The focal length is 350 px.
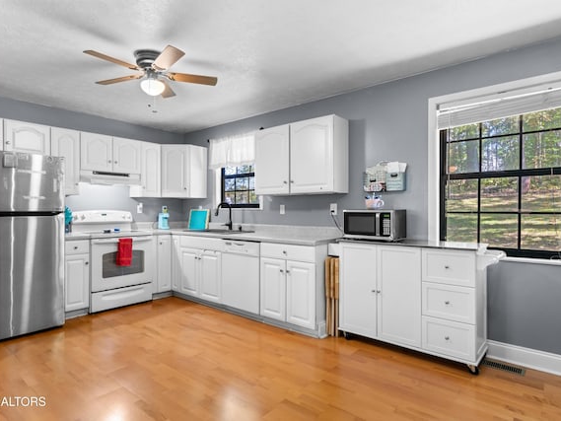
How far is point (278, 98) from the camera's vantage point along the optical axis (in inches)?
162

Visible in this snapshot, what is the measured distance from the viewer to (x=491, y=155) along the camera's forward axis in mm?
3111

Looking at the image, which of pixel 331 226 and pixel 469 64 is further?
pixel 331 226

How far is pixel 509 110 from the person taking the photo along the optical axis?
9.48 feet

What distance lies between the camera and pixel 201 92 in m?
3.85

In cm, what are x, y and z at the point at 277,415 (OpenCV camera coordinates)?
(-2, 121, 209)

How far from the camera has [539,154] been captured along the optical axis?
9.45 feet

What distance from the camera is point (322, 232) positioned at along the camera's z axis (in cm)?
406

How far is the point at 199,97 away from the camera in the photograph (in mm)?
4014

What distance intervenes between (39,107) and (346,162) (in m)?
3.73

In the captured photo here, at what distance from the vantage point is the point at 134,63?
3.11m

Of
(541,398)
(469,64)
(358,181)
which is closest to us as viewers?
(541,398)

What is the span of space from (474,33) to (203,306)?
388 centimetres

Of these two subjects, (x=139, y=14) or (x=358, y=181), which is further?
(x=358, y=181)

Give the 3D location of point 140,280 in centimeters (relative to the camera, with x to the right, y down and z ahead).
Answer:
(-179, 89, 449)

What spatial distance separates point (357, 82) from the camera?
3.62 meters

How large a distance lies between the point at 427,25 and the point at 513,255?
1.95m

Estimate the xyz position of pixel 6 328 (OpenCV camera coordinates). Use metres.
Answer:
(-2.53, 1.09, 3.21)

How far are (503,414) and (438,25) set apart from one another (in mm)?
2549

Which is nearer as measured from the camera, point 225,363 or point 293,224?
point 225,363

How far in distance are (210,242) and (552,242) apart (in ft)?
10.9

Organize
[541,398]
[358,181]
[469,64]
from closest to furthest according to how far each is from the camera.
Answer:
[541,398]
[469,64]
[358,181]

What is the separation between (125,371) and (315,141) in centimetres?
268
